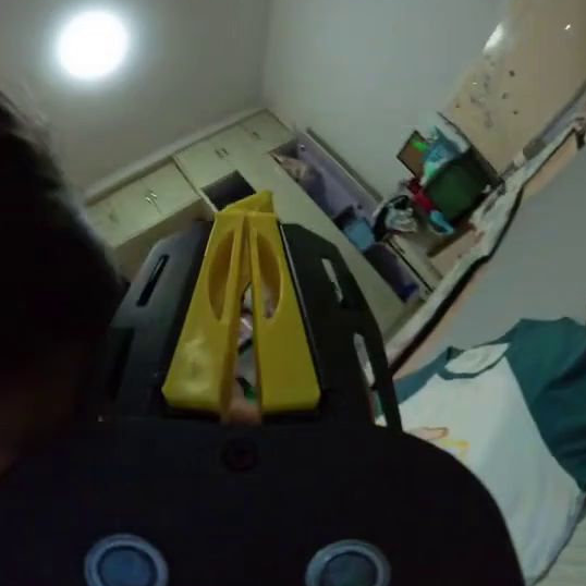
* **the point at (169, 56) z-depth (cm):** 305
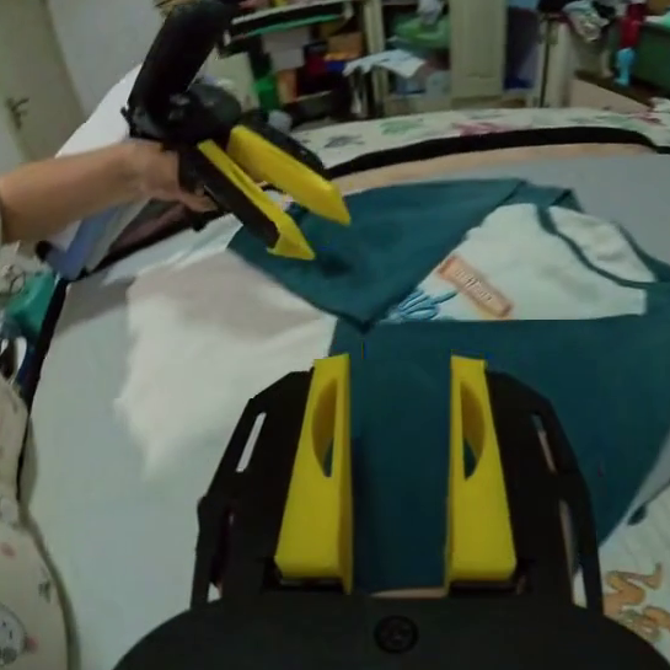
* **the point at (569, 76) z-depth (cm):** 226
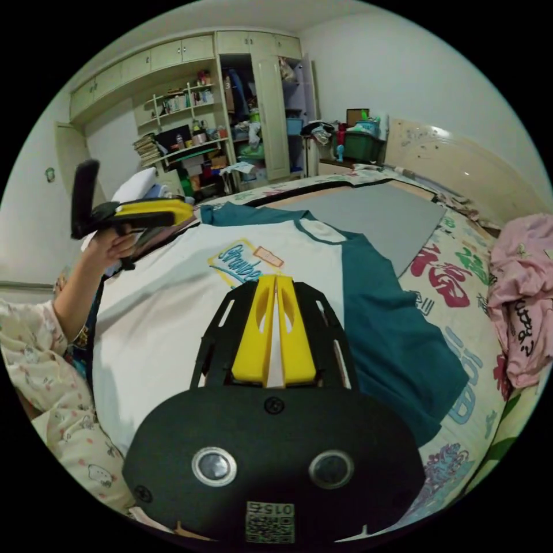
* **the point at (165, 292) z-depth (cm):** 52
